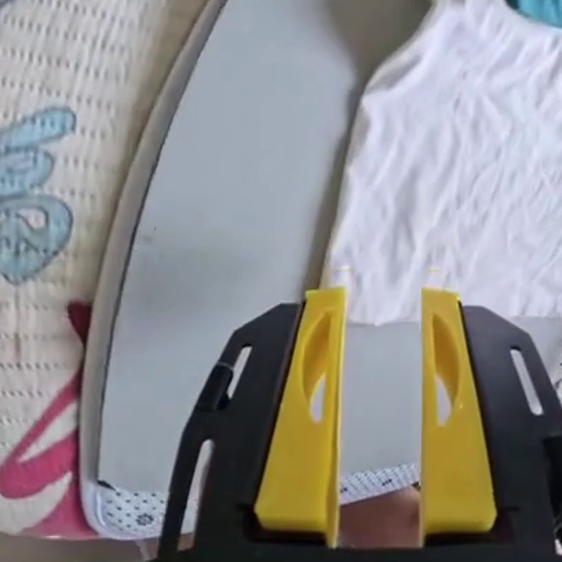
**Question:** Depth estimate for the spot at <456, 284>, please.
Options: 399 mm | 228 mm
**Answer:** 228 mm

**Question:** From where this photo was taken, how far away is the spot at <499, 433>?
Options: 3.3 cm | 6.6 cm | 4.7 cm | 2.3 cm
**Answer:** 6.6 cm

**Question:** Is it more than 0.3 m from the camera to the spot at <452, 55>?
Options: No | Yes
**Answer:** No

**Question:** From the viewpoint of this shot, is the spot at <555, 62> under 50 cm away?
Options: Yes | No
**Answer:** Yes

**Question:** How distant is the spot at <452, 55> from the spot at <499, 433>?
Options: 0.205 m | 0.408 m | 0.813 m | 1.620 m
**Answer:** 0.205 m

